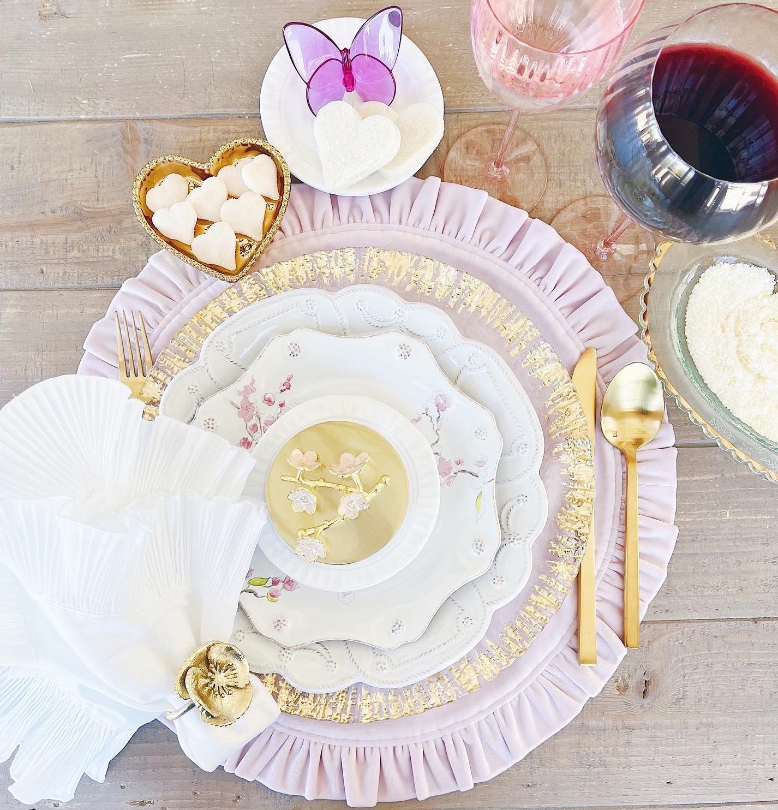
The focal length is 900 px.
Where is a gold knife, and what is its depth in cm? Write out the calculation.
Pixel: (587, 562)
Edge pixels: (587, 351), (587, 662)
Apparent size = 662 - 351 = 311 px
Real size ≈ 22.6 cm
Depth = focal length × real size / apparent size = 900 × 22.6 / 311 = 65.4 cm
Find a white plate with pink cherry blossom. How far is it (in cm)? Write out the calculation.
Pixel: (453, 468)
Edge pixels: (344, 339), (402, 642)
Apparent size = √((402 - 344)² + (642 - 339)²) = 309 px
Real size ≈ 21.7 cm
Depth = focal length × real size / apparent size = 900 × 21.7 / 309 = 63.2 cm
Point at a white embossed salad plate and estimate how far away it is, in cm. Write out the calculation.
Pixel: (511, 475)
Edge pixels: (339, 291), (443, 667)
Apparent size = √((443 - 339)² + (667 - 291)²) = 390 px
Real size ≈ 27.1 cm
Depth = focal length × real size / apparent size = 900 × 27.1 / 390 = 62.5 cm
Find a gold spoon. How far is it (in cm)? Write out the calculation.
Pixel: (629, 436)
Edge pixels: (629, 645), (632, 363)
Apparent size = √((632 - 629)² + (645 - 363)²) = 282 px
Real size ≈ 20.8 cm
Depth = focal length × real size / apparent size = 900 × 20.8 / 282 = 66.4 cm
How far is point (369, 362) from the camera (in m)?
0.64
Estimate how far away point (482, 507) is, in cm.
62.4
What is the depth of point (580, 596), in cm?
65.9
